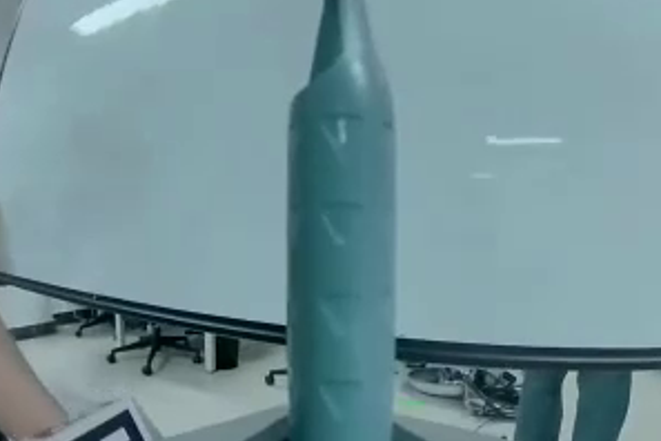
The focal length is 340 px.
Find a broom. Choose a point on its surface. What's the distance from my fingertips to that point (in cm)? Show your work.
Where the fingertips would meet: at (328, 406), depth ≈ 10.7 cm
Broom: at (341, 281), depth ≈ 6.8 cm
Forward = object depth − fingertip depth = 6.8 − 10.7 = -3.9 cm
Right of the fingertips ≈ 0.5 cm
Down from the fingertips ≈ -4.6 cm
Total distance = √(forward² + right² + down²) = √((-3.9)² + 0.5² + (-4.6)²) = 6.1 cm
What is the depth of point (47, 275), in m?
0.394
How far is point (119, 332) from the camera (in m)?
2.097
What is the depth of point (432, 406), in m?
1.698
